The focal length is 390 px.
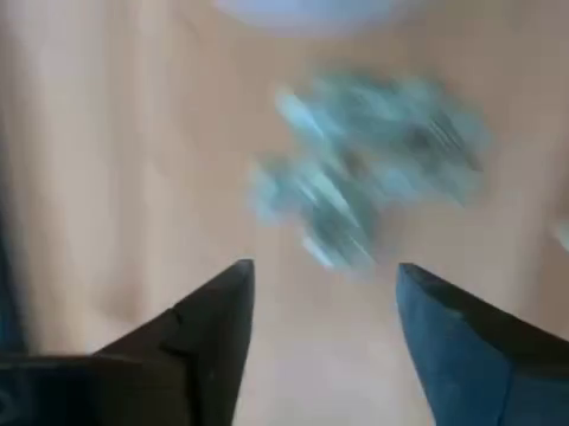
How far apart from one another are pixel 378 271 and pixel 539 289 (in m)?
0.086

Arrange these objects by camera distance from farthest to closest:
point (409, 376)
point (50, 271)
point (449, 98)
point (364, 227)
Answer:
point (50, 271) > point (409, 376) > point (364, 227) > point (449, 98)

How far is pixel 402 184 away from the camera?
0.196 metres

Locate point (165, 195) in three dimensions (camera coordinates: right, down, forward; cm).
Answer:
(-7.0, -1.0, 22.9)

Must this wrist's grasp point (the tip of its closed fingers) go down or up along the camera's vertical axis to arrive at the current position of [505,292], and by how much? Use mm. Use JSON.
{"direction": "down", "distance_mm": 24}

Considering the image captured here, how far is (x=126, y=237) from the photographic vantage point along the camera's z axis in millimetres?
245

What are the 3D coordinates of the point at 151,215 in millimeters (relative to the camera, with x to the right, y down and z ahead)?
(-81, 2, 236)

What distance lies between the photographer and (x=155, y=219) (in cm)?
23.6

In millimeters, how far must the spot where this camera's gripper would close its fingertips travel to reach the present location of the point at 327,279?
119

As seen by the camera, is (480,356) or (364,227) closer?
(480,356)

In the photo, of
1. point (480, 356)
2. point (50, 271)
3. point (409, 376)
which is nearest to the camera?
point (480, 356)

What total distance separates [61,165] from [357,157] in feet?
0.585

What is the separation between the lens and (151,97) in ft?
0.691

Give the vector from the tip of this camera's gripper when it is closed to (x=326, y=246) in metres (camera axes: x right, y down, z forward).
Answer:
(0.009, -0.002, 0.100)

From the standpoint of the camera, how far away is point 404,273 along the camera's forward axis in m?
0.102

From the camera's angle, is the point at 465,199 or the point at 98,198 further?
the point at 98,198

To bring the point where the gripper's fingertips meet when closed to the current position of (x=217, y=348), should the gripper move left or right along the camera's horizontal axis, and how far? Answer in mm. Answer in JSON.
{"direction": "left", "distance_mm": 26}

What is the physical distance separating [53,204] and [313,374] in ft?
0.659

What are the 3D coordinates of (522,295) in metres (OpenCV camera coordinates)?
(0.130, 0.045, 0.204)

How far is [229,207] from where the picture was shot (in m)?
0.223

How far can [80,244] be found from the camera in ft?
0.836

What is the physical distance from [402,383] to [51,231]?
0.816ft

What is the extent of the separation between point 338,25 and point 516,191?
0.119 m

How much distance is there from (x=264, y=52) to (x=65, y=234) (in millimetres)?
175

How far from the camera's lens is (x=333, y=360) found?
245mm

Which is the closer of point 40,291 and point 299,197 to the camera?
point 299,197

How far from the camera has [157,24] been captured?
197 millimetres
